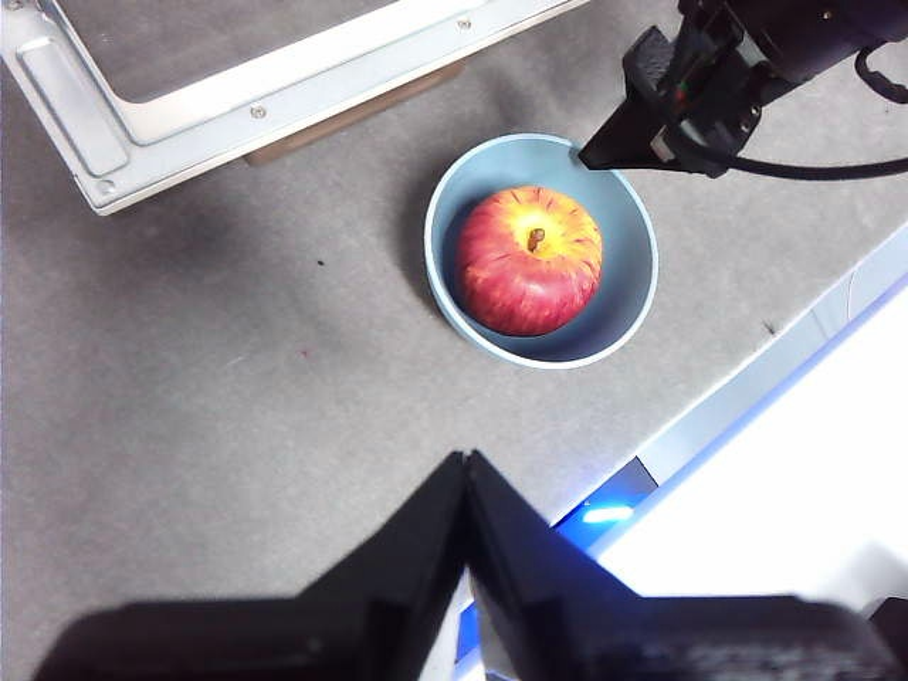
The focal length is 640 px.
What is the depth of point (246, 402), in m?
0.318
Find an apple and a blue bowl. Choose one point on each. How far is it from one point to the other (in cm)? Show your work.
Apple: at (528, 244), depth ≈ 30.5 cm
Blue bowl: at (515, 159), depth ≈ 34.0 cm
Gap across the image ≈ 5.0 cm
Depth gap = 34.0 - 30.5 = 3.5 cm
Total distance = √(gap across the image² + depth gap²) = √(5.0² + 3.5²) = 6.1 cm
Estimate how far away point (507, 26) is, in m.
0.349
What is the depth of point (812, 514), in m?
0.379
